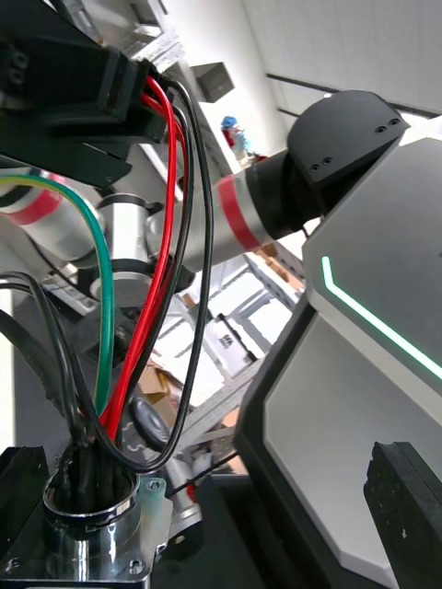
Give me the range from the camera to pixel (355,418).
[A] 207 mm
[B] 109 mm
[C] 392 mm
A

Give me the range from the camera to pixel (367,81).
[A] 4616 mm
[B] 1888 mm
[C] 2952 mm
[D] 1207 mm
C

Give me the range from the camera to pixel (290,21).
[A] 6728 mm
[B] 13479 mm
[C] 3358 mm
C

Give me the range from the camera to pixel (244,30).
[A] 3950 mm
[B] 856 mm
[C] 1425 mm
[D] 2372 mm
A

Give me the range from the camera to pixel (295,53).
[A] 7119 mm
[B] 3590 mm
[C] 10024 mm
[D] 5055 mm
B

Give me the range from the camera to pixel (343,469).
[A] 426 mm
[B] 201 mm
B

